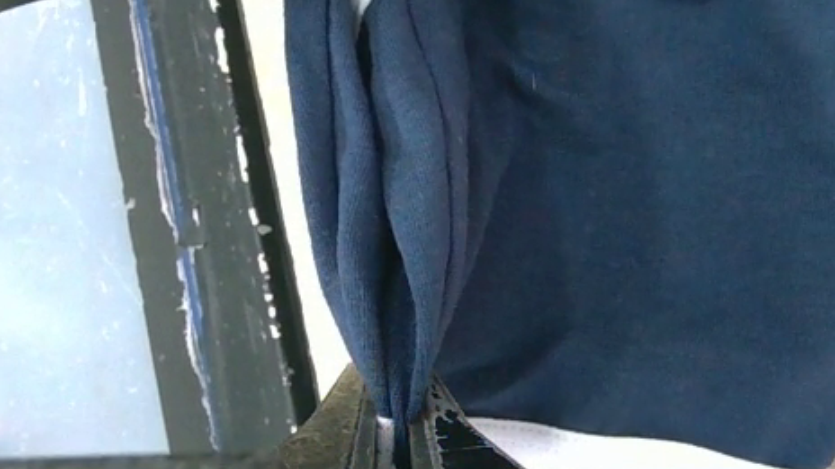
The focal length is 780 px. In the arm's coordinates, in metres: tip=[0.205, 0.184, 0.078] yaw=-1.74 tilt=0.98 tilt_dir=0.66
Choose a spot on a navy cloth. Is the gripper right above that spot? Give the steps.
Navy cloth: pixel (601, 130)
Going straight down, the gripper lands at: (553, 324)
Offset right in the image ~ 0.007 m
Offset up in the image ~ 0.045 m
Image right, in the arm's axes = (cos(yaw), sin(yaw)) = (cos(-1.74), sin(-1.74)) = (-0.168, -0.986)
Image up, in the arm's axes = (-sin(yaw), cos(yaw)) = (0.986, -0.168)
Move = offset right * image right + offset up * image up = 0.007 * (-0.168, -0.986) + 0.045 * (0.986, -0.168) = (0.043, -0.014) m
New position = tip + move = (0.205, 0.184) + (0.043, -0.014) = (0.248, 0.170) m
Length of the move = sqrt(0.043**2 + (-0.014)**2) = 0.045 m
Lined up (within 0.02 m)? 0.045 >= 0.02, so no
